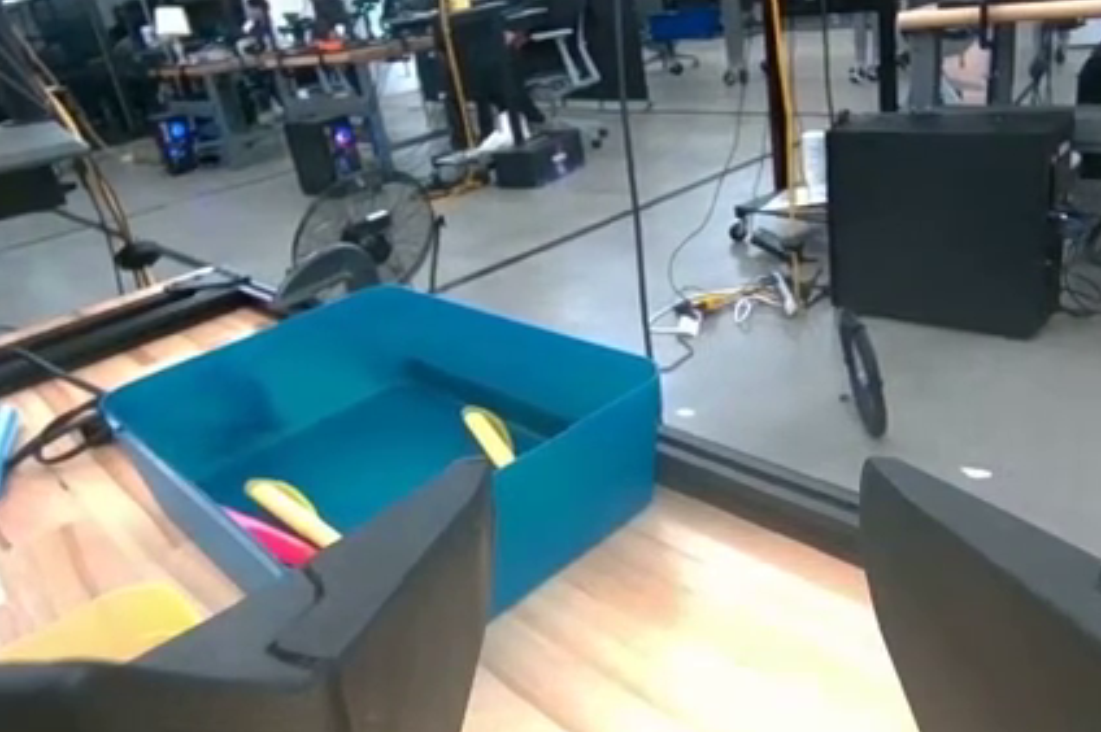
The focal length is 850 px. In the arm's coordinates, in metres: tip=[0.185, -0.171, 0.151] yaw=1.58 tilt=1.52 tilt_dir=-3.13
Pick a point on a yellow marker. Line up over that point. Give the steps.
Yellow marker: at (273, 491)
Spot straight below the gripper: below the picture
Offset right in the picture ~ -0.199 m
Offset up in the picture ~ 0.274 m
Picture right, in the arm's axes = (cos(yaw), sin(yaw)) = (cos(1.58), sin(1.58)) = (-0.009, 1.000)
Picture up, in the arm's axes = (-sin(yaw), cos(yaw)) = (-1.000, -0.009)
Move = offset right * picture right + offset up * picture up = -0.199 * (-0.009, 1.000) + 0.274 * (-1.000, -0.009) = (-0.272, -0.201) m
Goal = tip + move = (0.185, -0.171) + (-0.272, -0.201) = (-0.087, -0.372) m
Length of the move = sqrt((-0.272)**2 + (-0.201)**2) = 0.338 m
Lined up before moving (within 0.02 m)? 0.338 >= 0.02, so no
